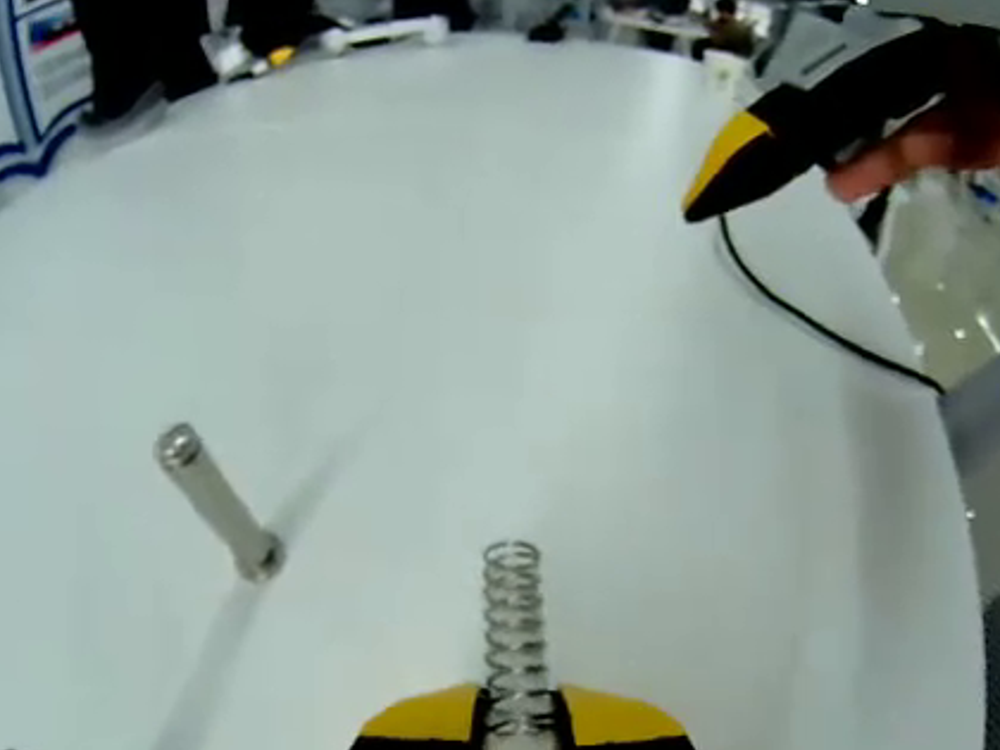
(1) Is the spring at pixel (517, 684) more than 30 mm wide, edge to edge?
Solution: no
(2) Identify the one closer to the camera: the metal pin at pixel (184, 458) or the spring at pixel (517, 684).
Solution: the metal pin
